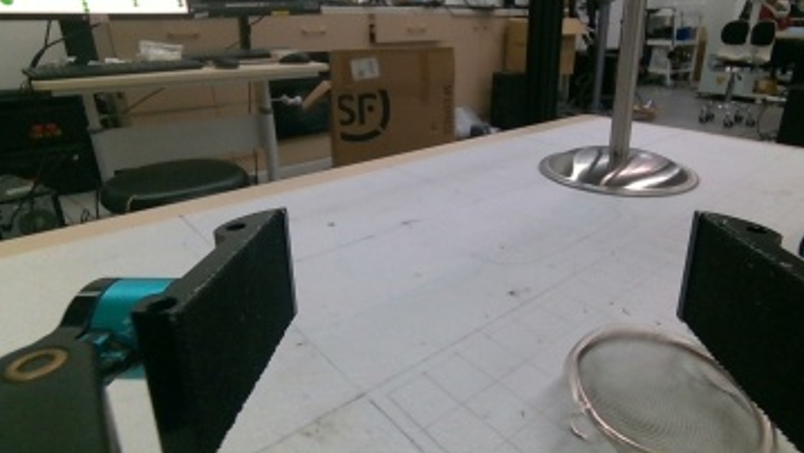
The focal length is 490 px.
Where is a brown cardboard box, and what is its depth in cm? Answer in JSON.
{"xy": [390, 81], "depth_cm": 192.8}
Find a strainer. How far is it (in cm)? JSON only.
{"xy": [657, 395], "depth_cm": 19.3}
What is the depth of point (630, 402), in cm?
18.9
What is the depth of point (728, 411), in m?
0.184
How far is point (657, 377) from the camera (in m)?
0.202
